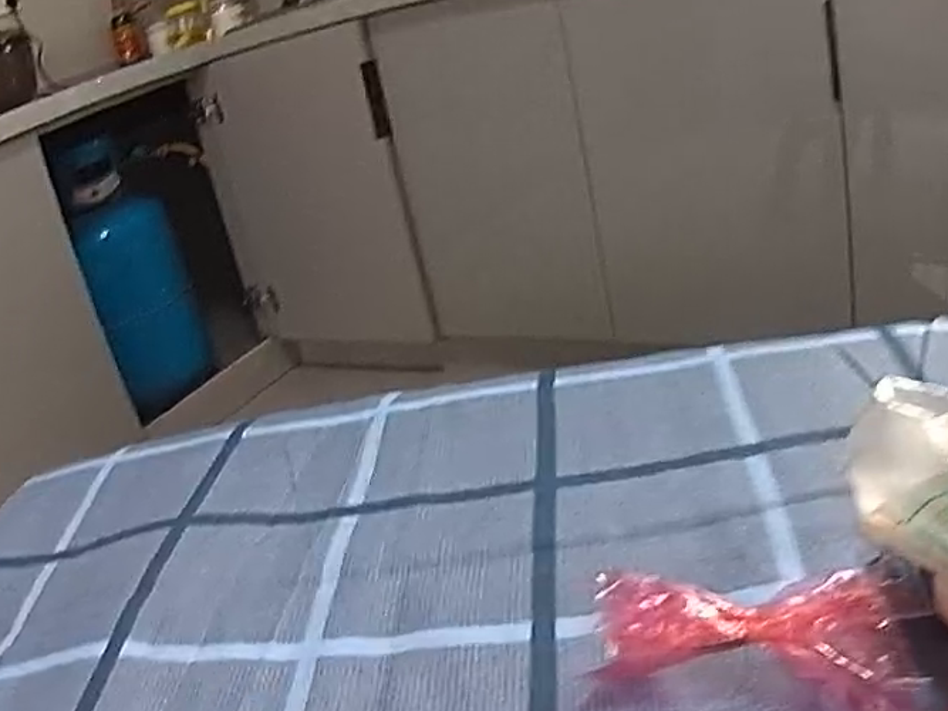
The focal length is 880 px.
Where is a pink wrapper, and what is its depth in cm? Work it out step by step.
Pixel: (833, 633)
Edge pixels: (595, 588), (914, 667)
Apparent size = √((914 − 595)² + (667 − 588)²) = 329 px
Real size ≈ 11.5 cm
Distance from the camera = focal length × real size / apparent size = 880 × 11.5 / 329 = 30.8 cm
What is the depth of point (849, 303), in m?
1.334
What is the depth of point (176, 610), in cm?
39.9
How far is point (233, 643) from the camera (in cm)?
37.6
